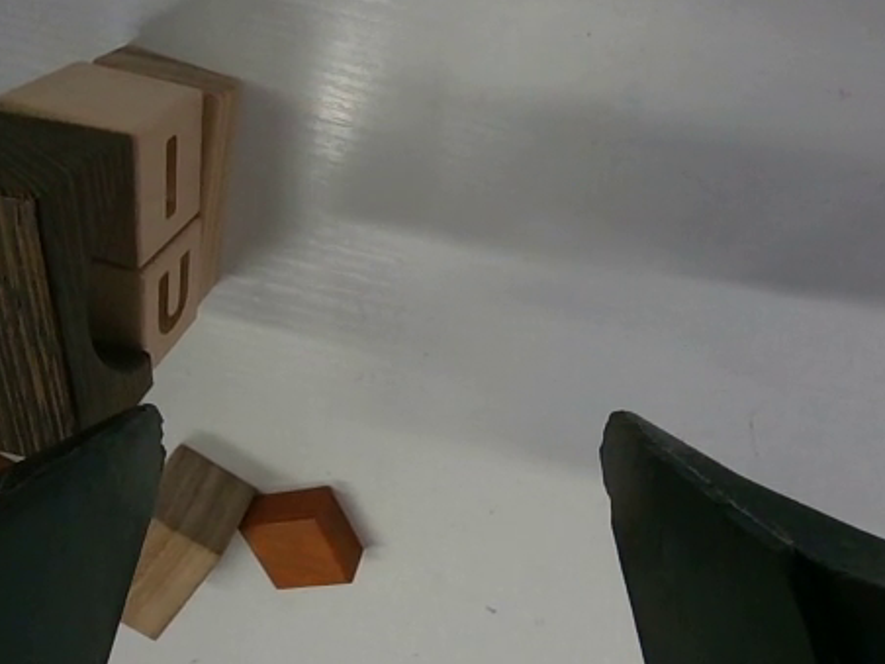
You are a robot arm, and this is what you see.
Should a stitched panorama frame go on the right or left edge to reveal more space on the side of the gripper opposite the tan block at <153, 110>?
Right
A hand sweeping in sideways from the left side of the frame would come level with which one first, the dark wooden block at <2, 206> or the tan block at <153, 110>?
The dark wooden block
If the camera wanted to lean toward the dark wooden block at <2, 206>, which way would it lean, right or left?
Left
